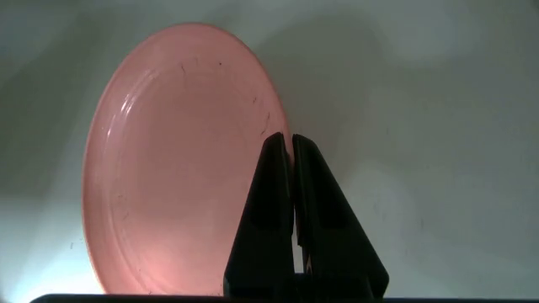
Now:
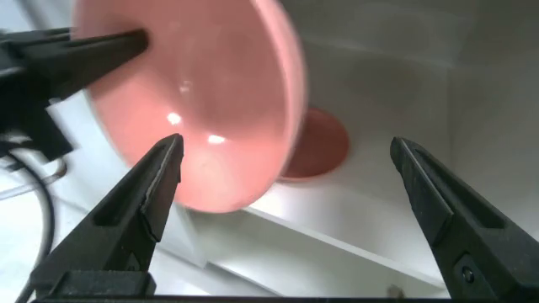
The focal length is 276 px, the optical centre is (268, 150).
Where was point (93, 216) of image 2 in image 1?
on the gripper
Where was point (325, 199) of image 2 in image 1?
out of view
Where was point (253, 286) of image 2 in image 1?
out of view
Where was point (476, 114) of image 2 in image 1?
out of view
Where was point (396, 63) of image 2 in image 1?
out of view
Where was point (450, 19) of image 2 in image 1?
out of view
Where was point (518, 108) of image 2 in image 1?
out of view
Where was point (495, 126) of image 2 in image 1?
out of view
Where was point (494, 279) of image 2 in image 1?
on the gripper
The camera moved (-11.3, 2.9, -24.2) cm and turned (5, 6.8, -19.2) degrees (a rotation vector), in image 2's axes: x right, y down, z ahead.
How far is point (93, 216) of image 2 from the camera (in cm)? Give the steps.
In image 1: it moves with the camera, so can't triangulate
Depth by eye ≈ 7.8 cm
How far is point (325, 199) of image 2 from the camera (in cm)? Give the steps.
In image 1: out of view, so can't triangulate
Depth by eye ≈ 36.4 cm
